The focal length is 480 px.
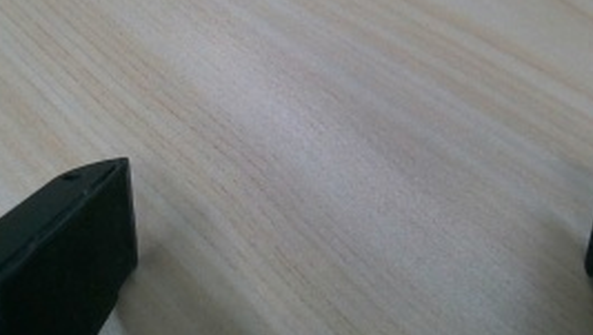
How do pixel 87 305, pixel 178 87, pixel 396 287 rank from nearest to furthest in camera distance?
pixel 87 305 < pixel 396 287 < pixel 178 87

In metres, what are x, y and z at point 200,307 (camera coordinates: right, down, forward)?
(-0.018, 0.027, 0.095)

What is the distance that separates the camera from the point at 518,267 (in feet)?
0.316

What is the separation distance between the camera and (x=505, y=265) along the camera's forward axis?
0.097m

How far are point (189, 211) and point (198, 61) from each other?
39 mm

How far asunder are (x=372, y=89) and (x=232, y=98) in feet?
0.110

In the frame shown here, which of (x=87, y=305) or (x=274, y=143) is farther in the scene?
(x=274, y=143)

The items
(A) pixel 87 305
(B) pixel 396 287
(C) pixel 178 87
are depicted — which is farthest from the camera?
(C) pixel 178 87

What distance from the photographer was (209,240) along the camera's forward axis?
101 millimetres

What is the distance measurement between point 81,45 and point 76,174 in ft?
0.199

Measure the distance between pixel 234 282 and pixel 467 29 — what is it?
85 mm

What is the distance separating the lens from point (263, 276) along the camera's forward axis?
3.83 inches

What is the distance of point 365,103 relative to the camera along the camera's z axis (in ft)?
0.371

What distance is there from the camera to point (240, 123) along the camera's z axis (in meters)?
0.112

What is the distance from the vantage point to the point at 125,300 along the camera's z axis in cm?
9.6

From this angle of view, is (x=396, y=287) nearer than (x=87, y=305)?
No

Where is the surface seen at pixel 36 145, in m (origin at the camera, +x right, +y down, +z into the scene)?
(-0.059, -0.005, 0.111)

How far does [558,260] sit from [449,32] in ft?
0.199

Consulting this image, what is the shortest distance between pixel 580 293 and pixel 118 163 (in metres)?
0.089

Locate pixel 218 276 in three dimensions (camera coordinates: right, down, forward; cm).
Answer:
(-1.5, 2.1, 9.8)

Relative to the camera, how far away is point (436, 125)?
11.0cm

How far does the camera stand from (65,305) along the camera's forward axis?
6.3 centimetres

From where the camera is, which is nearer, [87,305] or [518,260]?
[87,305]
